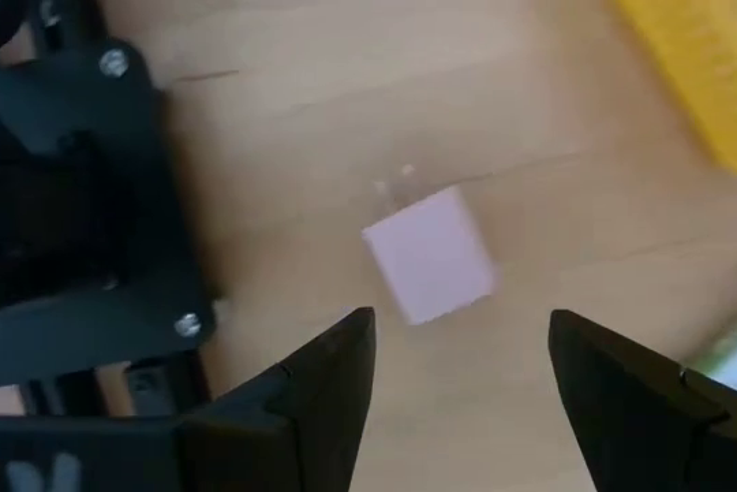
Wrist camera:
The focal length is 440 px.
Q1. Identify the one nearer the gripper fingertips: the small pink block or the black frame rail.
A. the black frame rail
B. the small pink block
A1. B

